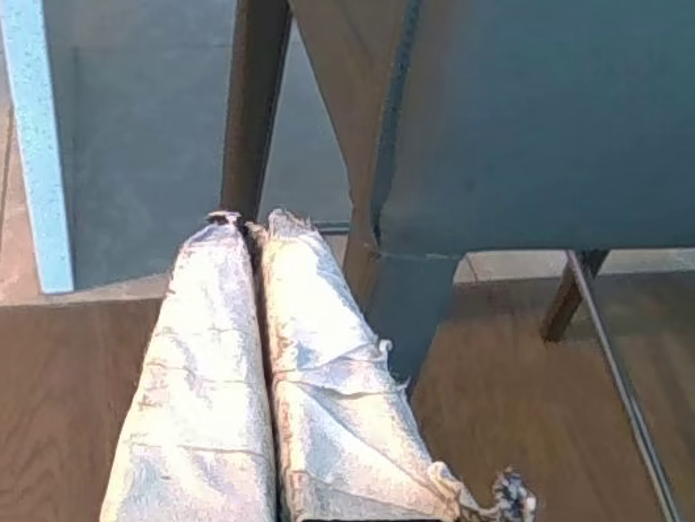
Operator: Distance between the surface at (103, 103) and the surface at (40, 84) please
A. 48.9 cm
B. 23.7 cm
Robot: A.
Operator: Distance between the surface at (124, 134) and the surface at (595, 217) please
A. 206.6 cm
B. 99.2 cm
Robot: B.
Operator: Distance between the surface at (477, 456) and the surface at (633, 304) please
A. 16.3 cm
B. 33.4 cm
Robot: B.
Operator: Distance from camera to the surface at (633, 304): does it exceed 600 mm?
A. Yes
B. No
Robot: A.
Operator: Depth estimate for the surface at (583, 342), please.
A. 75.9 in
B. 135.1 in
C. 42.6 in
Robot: C.
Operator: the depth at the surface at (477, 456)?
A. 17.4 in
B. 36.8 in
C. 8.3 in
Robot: B.
